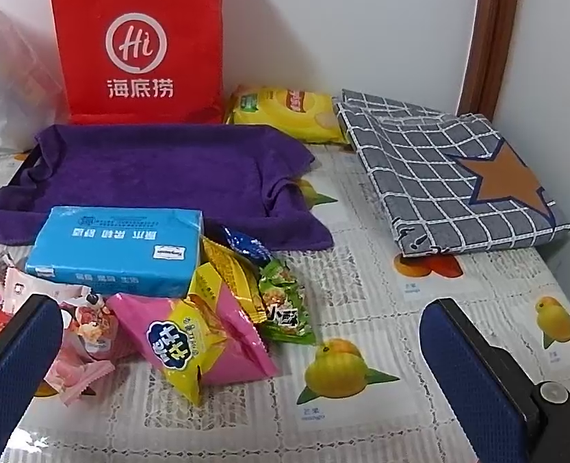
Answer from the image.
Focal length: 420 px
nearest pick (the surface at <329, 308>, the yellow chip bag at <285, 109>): the surface at <329, 308>
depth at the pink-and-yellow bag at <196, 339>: 29.2 cm
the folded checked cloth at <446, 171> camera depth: 55.5 cm
